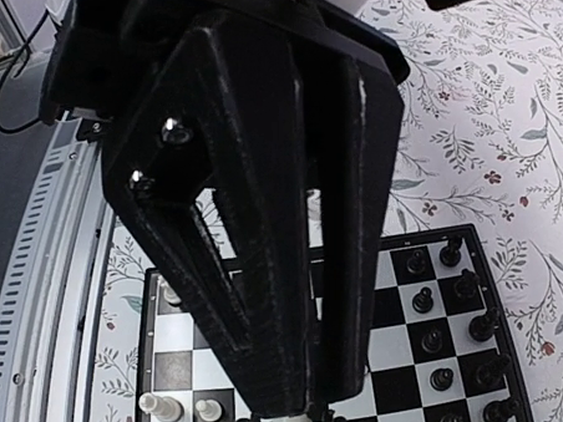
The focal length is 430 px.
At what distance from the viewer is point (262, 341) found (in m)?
0.080

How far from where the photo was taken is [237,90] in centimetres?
7.4

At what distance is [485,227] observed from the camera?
0.347 meters

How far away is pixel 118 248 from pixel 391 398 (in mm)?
280

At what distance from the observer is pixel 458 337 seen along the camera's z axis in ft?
0.913

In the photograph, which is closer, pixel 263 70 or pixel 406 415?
pixel 263 70

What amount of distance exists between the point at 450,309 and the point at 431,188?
5.10 inches

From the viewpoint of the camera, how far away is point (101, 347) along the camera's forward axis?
32.9cm

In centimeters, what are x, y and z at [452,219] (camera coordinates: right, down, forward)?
(15.2, 0.7, 35.7)

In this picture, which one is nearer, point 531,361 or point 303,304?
point 303,304

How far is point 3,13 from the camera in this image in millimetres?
624

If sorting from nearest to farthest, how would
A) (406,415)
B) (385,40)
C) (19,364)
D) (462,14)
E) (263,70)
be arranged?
(263,70) → (385,40) → (406,415) → (19,364) → (462,14)

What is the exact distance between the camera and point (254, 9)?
0.264ft

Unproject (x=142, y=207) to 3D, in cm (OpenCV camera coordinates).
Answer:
(-3.5, -0.1, 10.2)

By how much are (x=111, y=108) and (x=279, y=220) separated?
6.5 cm

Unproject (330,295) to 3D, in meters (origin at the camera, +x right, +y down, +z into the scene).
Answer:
(0.010, 0.017, 0.086)

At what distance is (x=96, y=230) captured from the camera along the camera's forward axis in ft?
1.336

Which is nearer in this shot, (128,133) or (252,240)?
(252,240)

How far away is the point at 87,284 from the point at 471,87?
47.3cm

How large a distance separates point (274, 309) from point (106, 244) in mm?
362

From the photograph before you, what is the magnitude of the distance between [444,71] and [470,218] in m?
0.224

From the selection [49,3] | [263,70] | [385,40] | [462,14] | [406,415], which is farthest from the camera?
[462,14]

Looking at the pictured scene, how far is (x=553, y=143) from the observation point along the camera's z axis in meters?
0.392
